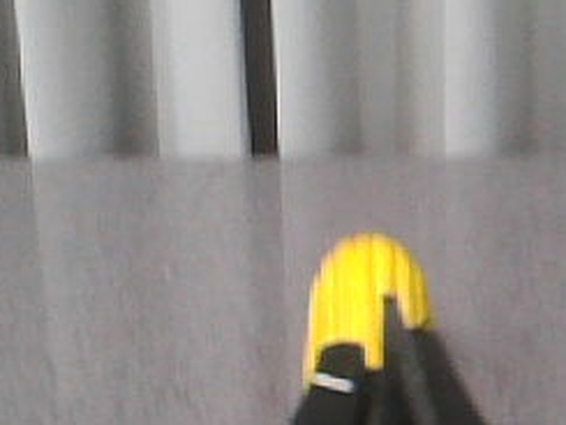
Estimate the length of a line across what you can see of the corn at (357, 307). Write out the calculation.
Physical size ≈ 4.7 cm
Edge pixels: (308, 307), (428, 307)
Size in the image = 428 − 308 = 120 px
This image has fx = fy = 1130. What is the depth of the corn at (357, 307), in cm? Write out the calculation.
Depth = focal length × physical size ÷ size in the image = 1130 × 4.7 ÷ 120 = 44.3 cm
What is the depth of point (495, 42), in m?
0.742
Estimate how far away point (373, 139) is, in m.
0.782
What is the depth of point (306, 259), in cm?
59.6
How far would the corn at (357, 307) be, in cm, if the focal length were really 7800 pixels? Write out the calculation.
Depth = focal length × physical size ÷ size in the image = 7800 × 4.7 ÷ 120 = 305.5 cm
